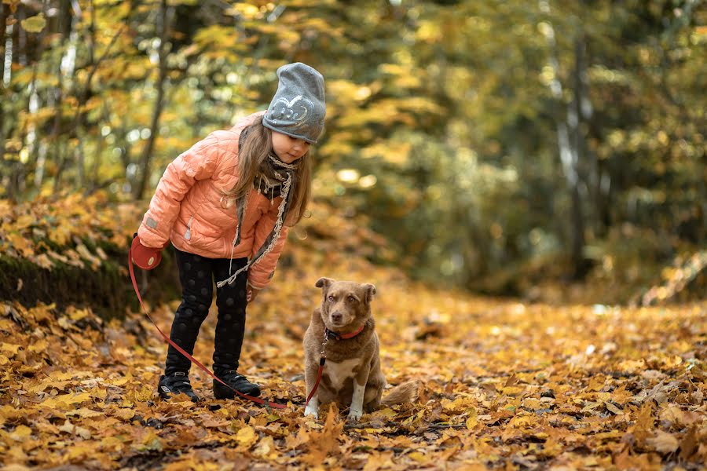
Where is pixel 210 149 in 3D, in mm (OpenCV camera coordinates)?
(-903, -542, 4195)

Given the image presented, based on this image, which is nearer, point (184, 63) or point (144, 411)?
point (144, 411)

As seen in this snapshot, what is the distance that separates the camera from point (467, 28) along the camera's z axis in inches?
578

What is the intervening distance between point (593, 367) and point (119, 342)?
409 cm

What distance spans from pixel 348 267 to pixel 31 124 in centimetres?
697

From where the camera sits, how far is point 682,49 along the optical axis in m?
12.4

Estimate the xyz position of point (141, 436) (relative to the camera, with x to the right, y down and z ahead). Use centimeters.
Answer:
(-110, 104, 346)

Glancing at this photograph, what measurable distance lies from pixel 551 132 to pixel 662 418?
790 inches

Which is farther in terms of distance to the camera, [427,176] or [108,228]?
[427,176]

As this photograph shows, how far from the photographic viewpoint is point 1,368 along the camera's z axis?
14.0 ft

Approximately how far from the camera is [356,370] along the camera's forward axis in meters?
4.27

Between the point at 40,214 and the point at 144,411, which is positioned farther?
the point at 40,214

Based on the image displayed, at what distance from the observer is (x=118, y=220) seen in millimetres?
6910

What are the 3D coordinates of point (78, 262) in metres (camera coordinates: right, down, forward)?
(-2.39, 0.24, 5.79)

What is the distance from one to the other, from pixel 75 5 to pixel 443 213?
1609cm

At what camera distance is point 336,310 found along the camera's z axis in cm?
404

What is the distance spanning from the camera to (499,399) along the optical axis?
4762 millimetres

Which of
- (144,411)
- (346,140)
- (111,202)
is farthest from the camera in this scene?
(346,140)

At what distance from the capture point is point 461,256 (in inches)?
995

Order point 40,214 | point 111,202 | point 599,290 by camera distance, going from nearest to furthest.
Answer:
point 40,214 → point 111,202 → point 599,290

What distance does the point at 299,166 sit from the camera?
439 centimetres

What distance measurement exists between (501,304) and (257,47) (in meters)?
7.90

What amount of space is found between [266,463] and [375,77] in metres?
10.2
